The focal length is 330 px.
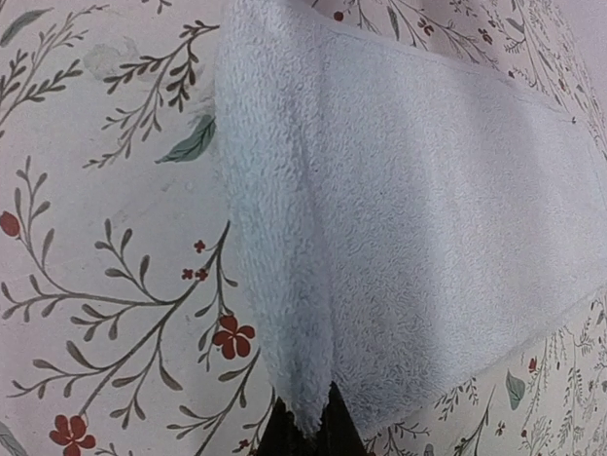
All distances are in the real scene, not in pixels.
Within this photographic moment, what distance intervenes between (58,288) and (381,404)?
129mm

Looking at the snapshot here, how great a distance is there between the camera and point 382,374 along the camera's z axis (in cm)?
12.1

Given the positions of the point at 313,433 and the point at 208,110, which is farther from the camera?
the point at 208,110

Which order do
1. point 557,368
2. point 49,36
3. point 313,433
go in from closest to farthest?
point 313,433
point 49,36
point 557,368

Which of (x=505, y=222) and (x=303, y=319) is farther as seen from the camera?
(x=505, y=222)

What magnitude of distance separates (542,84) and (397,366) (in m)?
0.30

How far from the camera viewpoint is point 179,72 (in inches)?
4.55

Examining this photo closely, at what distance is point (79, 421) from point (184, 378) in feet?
0.14

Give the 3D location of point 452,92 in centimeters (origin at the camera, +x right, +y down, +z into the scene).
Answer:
(8.5, -7.7, 16.5)

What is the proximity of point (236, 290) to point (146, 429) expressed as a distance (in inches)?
2.43

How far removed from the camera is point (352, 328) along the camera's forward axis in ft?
0.39

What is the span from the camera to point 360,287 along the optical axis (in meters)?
0.12

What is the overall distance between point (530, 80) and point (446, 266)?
222 millimetres

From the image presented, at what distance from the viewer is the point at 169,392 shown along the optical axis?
0.324 ft

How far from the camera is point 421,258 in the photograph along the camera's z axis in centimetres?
13.6

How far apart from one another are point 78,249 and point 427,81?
7.07 inches

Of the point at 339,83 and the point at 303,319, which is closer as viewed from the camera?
the point at 303,319

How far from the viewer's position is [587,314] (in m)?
0.22

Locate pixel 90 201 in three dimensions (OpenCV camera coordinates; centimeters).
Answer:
(-7.3, -0.9, 9.8)

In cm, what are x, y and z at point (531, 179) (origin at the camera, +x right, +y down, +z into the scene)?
(15.2, -3.2, 18.4)

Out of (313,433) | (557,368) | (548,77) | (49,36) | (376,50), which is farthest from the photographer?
(548,77)

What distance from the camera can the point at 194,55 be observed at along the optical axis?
119 mm

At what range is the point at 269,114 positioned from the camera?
10.8 centimetres
